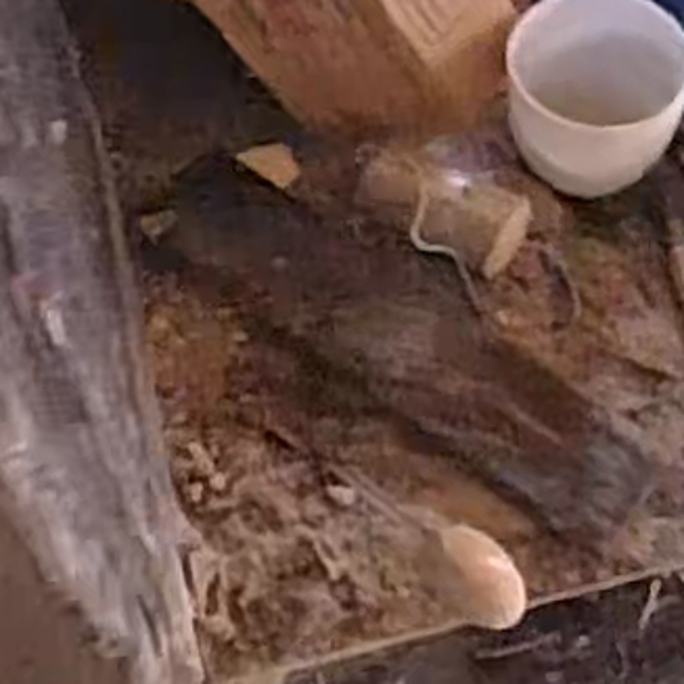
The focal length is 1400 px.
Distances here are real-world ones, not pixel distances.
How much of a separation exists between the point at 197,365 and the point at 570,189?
0.716 feet

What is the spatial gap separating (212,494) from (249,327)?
0.102 metres

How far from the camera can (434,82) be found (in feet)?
2.338

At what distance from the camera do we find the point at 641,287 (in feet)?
2.425

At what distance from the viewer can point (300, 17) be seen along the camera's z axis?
68.5cm

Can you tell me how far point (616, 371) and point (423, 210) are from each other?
12.9 centimetres

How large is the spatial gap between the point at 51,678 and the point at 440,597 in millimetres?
296

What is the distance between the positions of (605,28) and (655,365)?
18.1cm

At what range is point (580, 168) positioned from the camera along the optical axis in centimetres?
73.1

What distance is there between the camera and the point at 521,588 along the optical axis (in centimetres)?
65.9

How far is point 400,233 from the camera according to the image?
746 mm

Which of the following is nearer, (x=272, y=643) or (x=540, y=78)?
(x=272, y=643)

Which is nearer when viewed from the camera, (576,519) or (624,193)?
(576,519)

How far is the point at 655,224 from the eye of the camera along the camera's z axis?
755 mm

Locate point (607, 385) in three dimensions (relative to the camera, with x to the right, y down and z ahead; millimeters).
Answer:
(135, 22, 706)

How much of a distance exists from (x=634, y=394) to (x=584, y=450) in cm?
4.0

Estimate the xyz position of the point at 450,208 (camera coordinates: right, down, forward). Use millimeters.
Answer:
(57, -69, 720)

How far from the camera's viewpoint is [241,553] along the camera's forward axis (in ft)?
2.135

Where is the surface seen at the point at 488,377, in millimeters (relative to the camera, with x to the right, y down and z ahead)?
(75, 18, 713)

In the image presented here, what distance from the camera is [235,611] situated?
0.640 metres

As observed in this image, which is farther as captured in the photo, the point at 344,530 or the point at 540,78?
the point at 540,78
